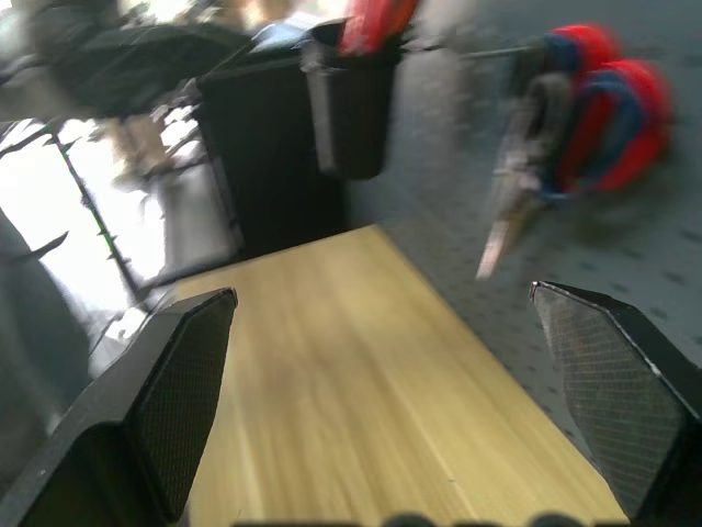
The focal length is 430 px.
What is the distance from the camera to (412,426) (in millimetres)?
371

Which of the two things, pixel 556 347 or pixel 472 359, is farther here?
pixel 472 359

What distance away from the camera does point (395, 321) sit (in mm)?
478

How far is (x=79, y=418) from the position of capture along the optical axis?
0.194 feet

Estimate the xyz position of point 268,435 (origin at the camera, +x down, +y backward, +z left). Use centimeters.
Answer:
(15.6, -38.8, 7.0)

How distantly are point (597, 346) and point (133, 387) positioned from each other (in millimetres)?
79

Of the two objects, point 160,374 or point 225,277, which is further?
point 225,277

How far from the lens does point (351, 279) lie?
552 millimetres

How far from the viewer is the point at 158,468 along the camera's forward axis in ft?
0.210

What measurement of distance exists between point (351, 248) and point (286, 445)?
30.0 centimetres

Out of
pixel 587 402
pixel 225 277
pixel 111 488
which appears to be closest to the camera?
pixel 111 488

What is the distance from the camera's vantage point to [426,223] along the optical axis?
506 millimetres

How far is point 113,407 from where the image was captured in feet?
0.197

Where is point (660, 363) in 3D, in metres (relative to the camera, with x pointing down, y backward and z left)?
(0.016, -0.066, -0.048)

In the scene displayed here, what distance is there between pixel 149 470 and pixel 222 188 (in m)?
0.794

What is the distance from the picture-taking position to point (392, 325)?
18.62 inches

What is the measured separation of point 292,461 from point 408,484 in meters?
0.099

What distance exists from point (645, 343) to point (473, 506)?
294 millimetres

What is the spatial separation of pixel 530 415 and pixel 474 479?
0.250 feet

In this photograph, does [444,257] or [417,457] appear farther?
[444,257]

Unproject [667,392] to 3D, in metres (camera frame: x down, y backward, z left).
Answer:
(0.019, -0.062, -0.047)

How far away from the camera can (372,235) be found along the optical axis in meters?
0.630

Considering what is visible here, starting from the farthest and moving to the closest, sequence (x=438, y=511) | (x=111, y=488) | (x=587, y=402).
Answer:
(x=438, y=511)
(x=587, y=402)
(x=111, y=488)
